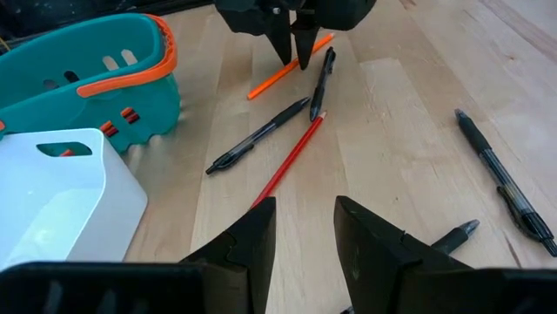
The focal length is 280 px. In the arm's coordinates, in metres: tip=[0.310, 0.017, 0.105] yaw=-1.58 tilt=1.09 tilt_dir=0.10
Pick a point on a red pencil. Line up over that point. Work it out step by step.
Red pencil: at (291, 161)
Going straight down, the gripper lands at: (329, 299)
Error right in the picture ≈ -0.022 m
Error up in the picture ≈ 0.125 m
Picture right, in the arm's axes = (cos(yaw), sin(yaw)) = (cos(-1.58), sin(-1.58)) = (-0.009, -1.000)
Picture up, in the arm's axes = (-sin(yaw), cos(yaw)) = (1.000, -0.009)
Move = error right · picture right + error up · picture up = -0.022 · (-0.009, -1.000) + 0.125 · (1.000, -0.009) = (0.125, 0.021) m
Target = tip + move = (0.310, 0.017) + (0.125, 0.021) = (0.435, 0.038) m
Distance to move = √(0.125² + 0.021²) = 0.127 m
Already lined up (within 0.02 m)? 0.127 ≥ 0.02, so no
